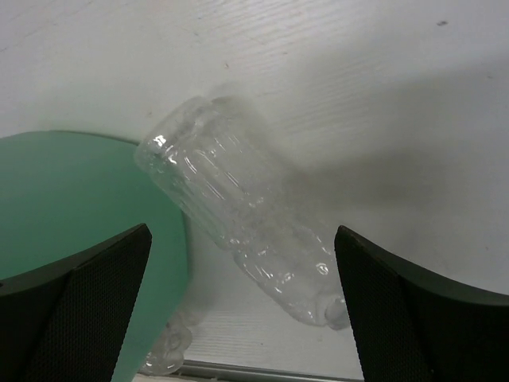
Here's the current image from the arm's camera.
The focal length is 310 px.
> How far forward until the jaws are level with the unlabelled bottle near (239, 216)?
Approx. 7.1 centimeters
